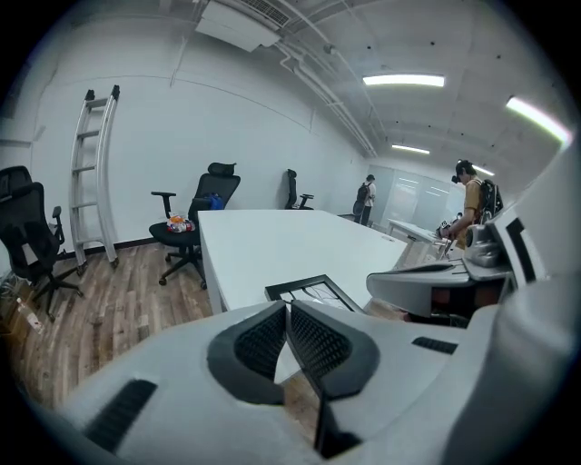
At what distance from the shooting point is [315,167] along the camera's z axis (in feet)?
9.784

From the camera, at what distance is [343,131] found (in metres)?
3.230

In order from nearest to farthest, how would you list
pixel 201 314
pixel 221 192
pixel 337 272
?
pixel 337 272, pixel 201 314, pixel 221 192

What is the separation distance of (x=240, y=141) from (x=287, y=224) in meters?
1.926

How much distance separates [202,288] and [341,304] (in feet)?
3.959

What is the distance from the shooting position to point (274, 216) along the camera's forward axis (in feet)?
1.962

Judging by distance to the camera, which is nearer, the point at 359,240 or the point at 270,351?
the point at 270,351

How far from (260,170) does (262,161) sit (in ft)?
0.531

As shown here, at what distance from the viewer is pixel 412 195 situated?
382.1 centimetres

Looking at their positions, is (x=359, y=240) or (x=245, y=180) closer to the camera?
(x=359, y=240)

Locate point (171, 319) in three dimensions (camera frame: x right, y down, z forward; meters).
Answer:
(-0.815, 0.599, 0.684)

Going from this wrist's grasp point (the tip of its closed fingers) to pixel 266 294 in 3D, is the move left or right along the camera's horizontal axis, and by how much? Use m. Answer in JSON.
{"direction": "left", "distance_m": 0.040}

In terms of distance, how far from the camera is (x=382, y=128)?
3.273 metres

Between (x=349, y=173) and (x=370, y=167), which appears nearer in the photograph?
(x=349, y=173)

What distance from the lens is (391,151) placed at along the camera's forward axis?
398.9cm

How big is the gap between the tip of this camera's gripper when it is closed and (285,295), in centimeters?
8.4

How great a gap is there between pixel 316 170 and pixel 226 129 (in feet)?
6.965

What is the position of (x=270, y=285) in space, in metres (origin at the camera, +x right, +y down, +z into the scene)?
(-0.028, 0.085, 0.212)

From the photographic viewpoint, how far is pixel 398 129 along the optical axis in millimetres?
3290

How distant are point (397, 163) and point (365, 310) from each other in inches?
237.79

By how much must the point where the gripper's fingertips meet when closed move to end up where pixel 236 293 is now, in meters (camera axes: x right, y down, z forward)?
(-0.083, 0.034, 0.072)

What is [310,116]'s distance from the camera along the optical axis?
236.4 cm

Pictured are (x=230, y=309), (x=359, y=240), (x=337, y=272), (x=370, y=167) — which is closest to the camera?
(x=230, y=309)

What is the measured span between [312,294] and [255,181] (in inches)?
89.05

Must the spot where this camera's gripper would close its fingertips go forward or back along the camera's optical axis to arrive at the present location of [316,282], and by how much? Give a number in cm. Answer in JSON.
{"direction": "forward", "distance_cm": 10.8}

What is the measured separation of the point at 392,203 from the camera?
4372 millimetres

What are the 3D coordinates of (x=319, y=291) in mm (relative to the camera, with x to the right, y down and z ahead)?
(47, 92, 202)
